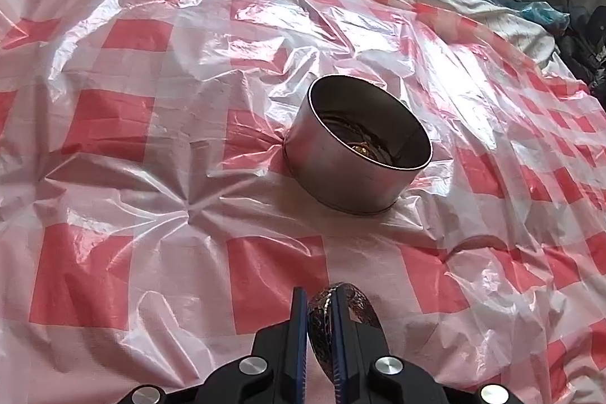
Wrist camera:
Operator: Quick check: width of the steel bowl in m? Reply in plain English.
Robot: Edge to edge, the steel bowl spans 0.087 m.
Operator: Depth of the sheet seen at (90, 219) from the viewer in m? Reply in plain English.
Robot: The sheet seen at (90, 219) is at a depth of 0.161 m.
